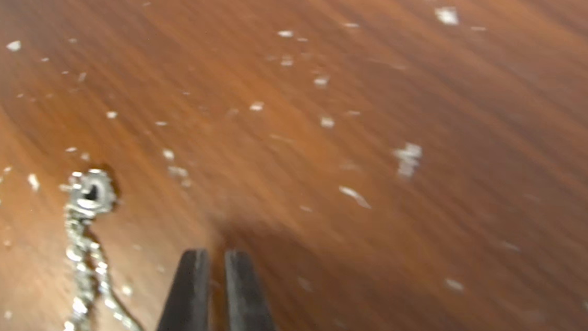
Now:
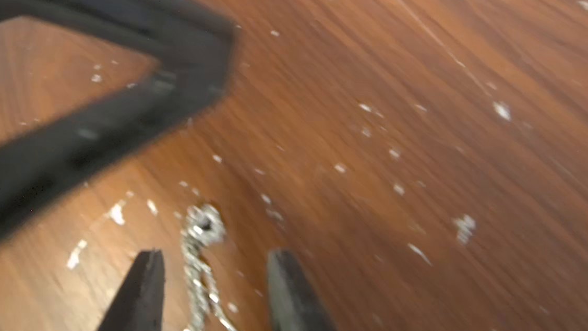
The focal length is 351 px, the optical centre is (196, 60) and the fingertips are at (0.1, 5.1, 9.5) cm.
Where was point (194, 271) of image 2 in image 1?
[79, 251]
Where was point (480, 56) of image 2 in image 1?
out of view
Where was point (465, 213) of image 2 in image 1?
[407, 140]
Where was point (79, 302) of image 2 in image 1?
out of view
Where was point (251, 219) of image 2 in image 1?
[151, 181]
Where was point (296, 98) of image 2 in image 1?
[205, 35]
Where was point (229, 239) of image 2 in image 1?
[123, 207]
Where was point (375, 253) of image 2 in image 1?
[300, 202]
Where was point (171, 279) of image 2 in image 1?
[53, 264]
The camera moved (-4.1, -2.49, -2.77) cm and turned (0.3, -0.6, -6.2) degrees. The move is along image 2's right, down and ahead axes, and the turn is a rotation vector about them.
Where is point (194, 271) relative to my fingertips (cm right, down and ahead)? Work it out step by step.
Match in image 1: (79, 251)
Lens distortion: small
Corrected for the turn = (79, 251) rotated by (-0.3, 0.6, 6.2) degrees = (63, 239)
Parallax in x = 63 − 194 = -131 px
Pixels from centre = 63 − 196 = -133 px
Depth = (focal length × move right − pixels from centre × move ahead) ÷ parallax = (351 × (-4.1) − (-133) × (-2.77)) ÷ (-131) = (-1439.1 − 368.41) ÷ (-131) = -1807.51 ÷ (-131) = 13.8 cm
Right of the camera ≈ -0.1 cm
Down from the camera ≈ 7.7 cm
From the fingertips = (right, down, depth) − fingertips = (-0.1, 7.7, 13.8) − (0.1, 5.1, 9.5) = (-0.2, 2.6, 4.3) cm
If I closed now, would that point be between the fingertips? no
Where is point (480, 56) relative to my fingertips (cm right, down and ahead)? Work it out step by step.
Match in image 1: out of view, so can't triangulate
Depth ≈ 16.3 cm
Right of the camera = (x − centre x) × depth ÷ focal length = (480 − 196) × 16.3 ÷ 351 = 13.2 cm
Down from the camera = (y − centre y) × depth ÷ focal length = (56 − 60) × 16.3 ÷ 351 = -0.2 cm
From the fingertips = (right, down, depth) − fingertips = (13.2, -0.2, 16.3) − (0.1, 5.1, 9.5) = (13.1, -5.3, 6.8) cm
If I closed now, would that point be between the fingertips? no
